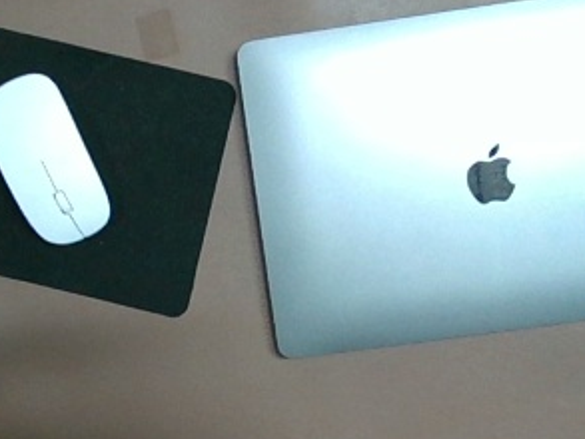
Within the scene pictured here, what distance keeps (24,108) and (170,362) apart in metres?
0.193

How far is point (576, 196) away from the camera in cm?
52.1

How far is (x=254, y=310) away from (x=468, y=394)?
15.8 cm

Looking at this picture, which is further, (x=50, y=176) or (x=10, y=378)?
(x=10, y=378)

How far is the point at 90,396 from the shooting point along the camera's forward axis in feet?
1.722

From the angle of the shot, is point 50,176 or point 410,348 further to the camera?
point 410,348

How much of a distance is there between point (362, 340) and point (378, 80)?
170 millimetres

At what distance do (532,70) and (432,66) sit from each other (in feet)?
0.207

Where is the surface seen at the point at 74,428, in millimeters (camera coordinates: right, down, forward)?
(-154, 147, 526)

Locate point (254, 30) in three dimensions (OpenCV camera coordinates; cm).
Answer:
(-2.5, -12.0, 51.3)

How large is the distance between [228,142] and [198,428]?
7.79 inches

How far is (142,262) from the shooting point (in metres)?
0.520

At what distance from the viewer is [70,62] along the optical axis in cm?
50.9

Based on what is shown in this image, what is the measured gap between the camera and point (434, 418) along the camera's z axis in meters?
0.533

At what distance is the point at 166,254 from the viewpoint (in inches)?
20.46

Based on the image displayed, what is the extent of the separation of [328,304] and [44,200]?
7.80 inches

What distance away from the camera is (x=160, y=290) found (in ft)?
1.711

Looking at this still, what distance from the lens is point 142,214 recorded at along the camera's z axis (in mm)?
517

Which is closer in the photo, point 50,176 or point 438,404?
point 50,176

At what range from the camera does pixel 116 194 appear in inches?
20.29

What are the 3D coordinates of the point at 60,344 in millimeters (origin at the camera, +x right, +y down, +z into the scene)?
(-161, 87, 522)
